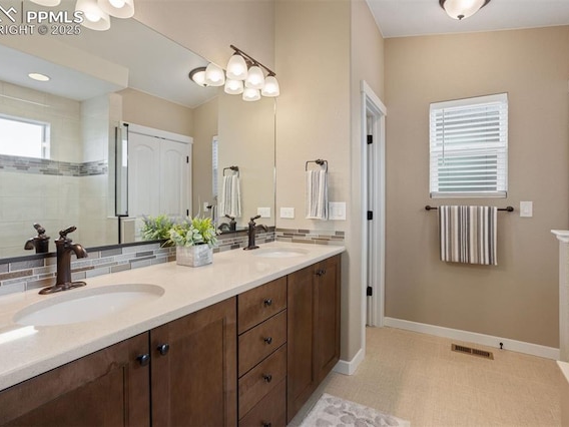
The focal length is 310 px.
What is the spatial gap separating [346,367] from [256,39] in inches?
103

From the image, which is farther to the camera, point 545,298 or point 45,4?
point 545,298

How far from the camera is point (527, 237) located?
2.64m

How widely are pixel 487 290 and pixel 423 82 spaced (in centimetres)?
201

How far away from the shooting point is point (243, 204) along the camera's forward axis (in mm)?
2402

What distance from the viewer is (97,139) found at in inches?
53.7

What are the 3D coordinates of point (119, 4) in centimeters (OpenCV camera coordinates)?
(-75, -94, 138)

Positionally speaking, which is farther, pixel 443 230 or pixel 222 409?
pixel 443 230

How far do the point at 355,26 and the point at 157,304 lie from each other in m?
2.38

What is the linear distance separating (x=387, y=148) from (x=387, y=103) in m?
0.45

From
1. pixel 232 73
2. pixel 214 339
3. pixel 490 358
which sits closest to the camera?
pixel 214 339

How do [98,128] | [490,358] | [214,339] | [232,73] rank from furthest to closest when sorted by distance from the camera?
1. [490,358]
2. [232,73]
3. [98,128]
4. [214,339]

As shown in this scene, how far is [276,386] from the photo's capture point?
152 centimetres

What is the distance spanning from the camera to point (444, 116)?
2.92 meters

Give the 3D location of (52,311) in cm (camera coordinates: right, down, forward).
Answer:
(-80, 33, 104)

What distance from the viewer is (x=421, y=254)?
3032 mm

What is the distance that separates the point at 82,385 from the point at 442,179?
3.06m

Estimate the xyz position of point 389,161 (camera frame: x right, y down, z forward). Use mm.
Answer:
(1059, -523, 3141)

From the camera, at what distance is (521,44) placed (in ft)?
8.70

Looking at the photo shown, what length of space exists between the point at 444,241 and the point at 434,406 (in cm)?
142

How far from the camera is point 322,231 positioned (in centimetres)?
242

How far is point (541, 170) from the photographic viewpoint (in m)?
2.59

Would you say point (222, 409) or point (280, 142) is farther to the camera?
point (280, 142)
